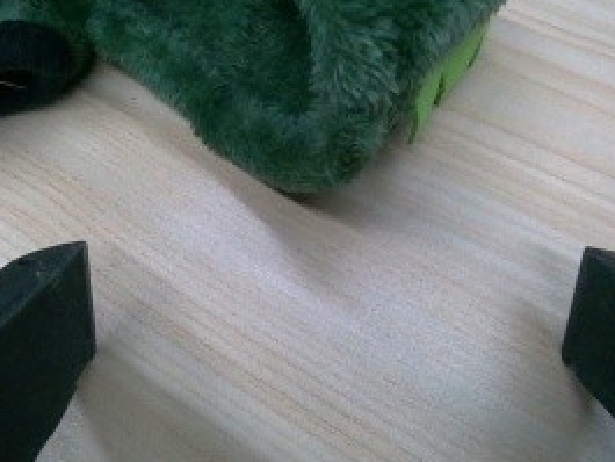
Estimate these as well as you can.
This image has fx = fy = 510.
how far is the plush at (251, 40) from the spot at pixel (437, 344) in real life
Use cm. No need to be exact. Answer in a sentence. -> The segment joining the spot at pixel (437, 344) and the plush at (251, 40) has a length of 7 centimeters.
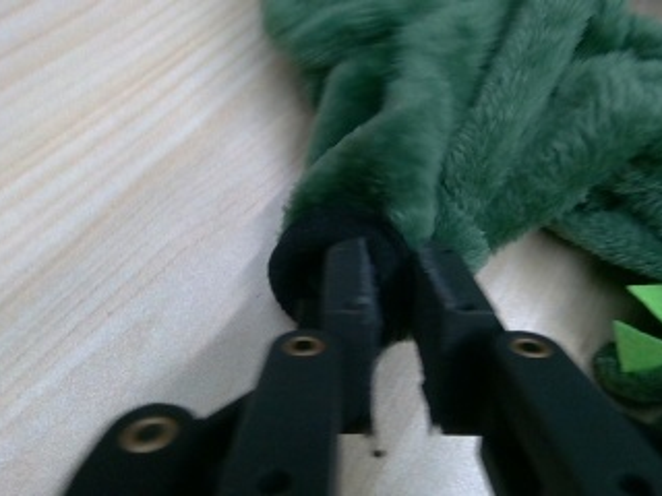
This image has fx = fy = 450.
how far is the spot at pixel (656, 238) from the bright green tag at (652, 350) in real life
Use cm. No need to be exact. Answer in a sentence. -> The segment joining the bright green tag at (652, 350) and the spot at pixel (656, 238) has a length of 3 centimeters.
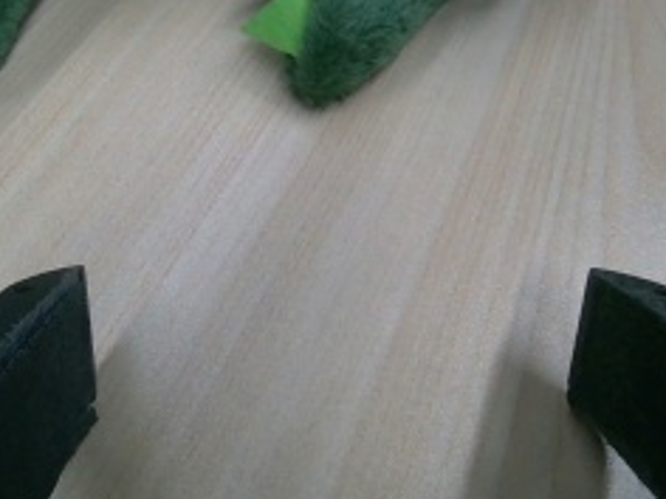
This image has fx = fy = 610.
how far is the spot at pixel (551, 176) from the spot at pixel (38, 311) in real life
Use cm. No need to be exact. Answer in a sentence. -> The segment joining the spot at pixel (38, 311) and the spot at pixel (551, 176) has a length of 10 centimeters.
